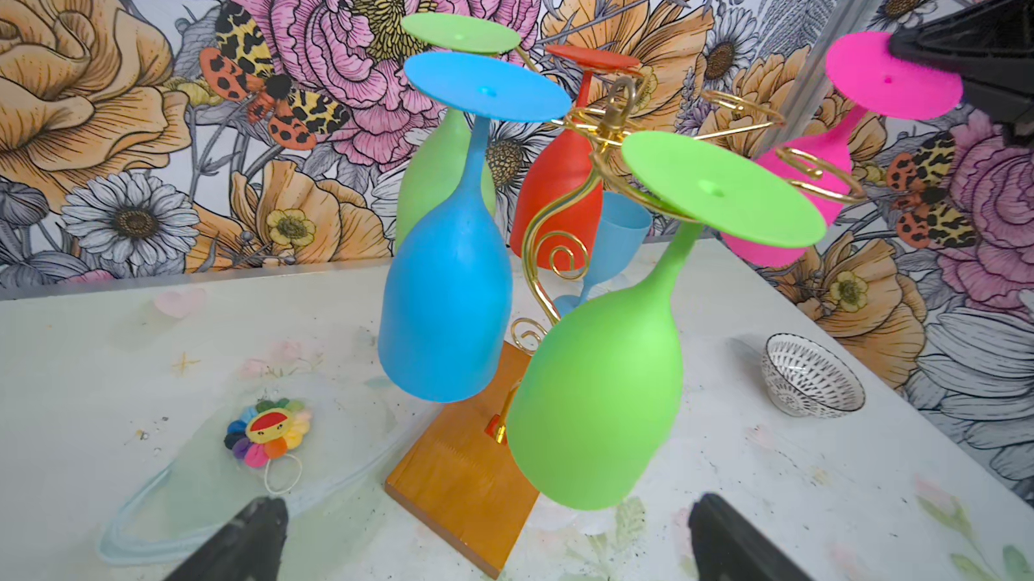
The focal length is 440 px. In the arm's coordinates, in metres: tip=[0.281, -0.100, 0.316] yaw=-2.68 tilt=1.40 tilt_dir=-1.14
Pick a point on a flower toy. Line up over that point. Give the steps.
Flower toy: at (267, 432)
Spot straight below the gripper: below the picture
Offset right in the picture ~ -0.149 m
Offset up in the picture ~ 0.198 m
Picture right, in the arm's axes = (cos(yaw), sin(yaw)) = (cos(-2.68), sin(-2.68)) = (-0.895, -0.445)
Picture up, in the arm's axes = (-sin(yaw), cos(yaw)) = (0.445, -0.895)
Move = offset right * picture right + offset up * picture up = -0.149 * (-0.895, -0.445) + 0.198 * (0.445, -0.895) = (0.221, -0.111) m
Goal = tip + move = (0.281, -0.100) + (0.221, -0.111) = (0.502, -0.211) m
Distance to move = sqrt(0.221**2 + (-0.111)**2) = 0.247 m
Lined up before moving (within 0.02 m)? 0.247 >= 0.02, so no
